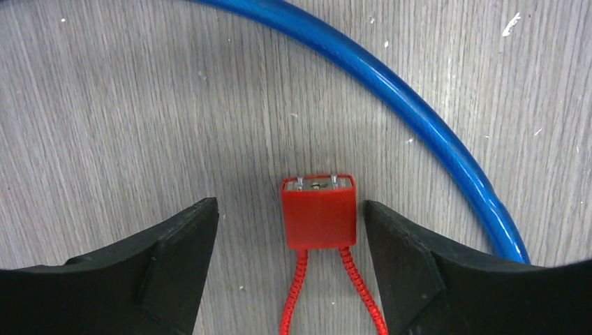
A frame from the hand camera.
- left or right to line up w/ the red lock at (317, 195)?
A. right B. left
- A
